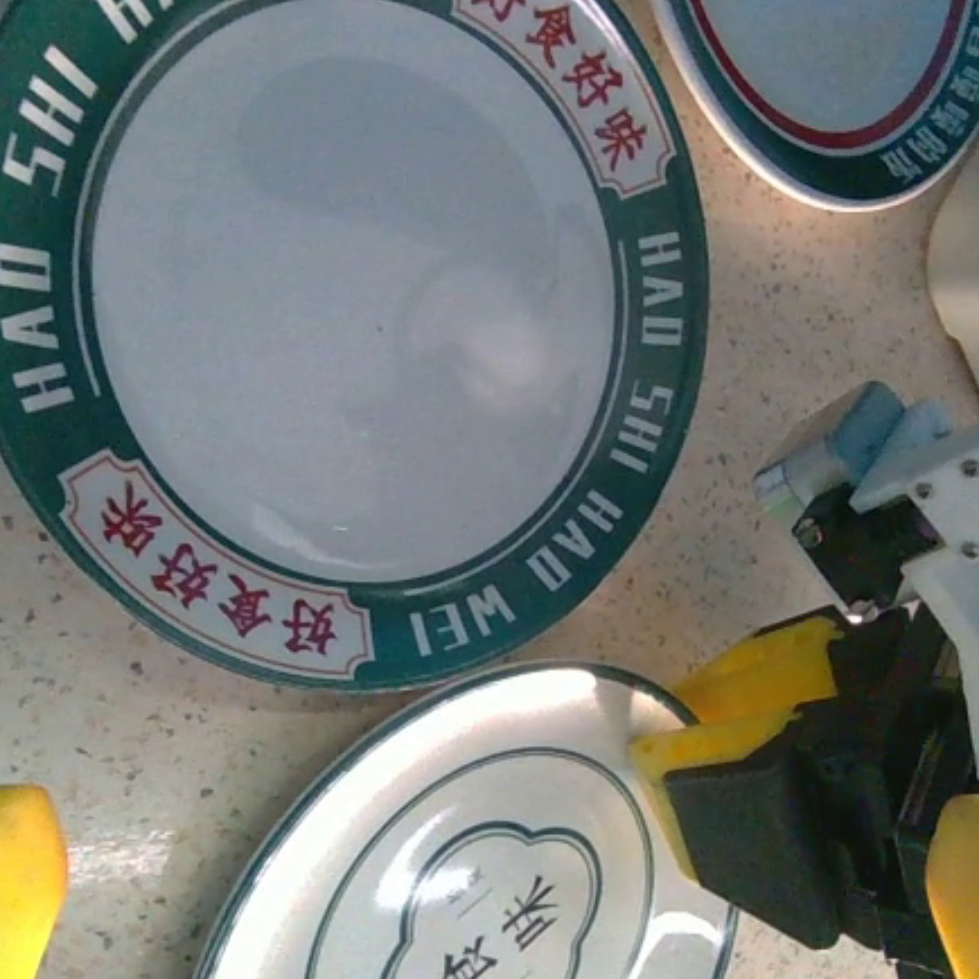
Q: Project the fingertip-to-green-rimmed plate at column 849, row 89 vector onto the approach axis: how long is it? No need to be exact.
A: 243 millimeters
Q: Operator check: the green-rimmed plate at column 849, row 89 left or right of TCP?
A: right
Q: What vertical jog, in the gripper's frame, puts the fingertips in line with the green-rimmed plate at column 849, row 89? No need to be exact.
A: up: 68 millimeters
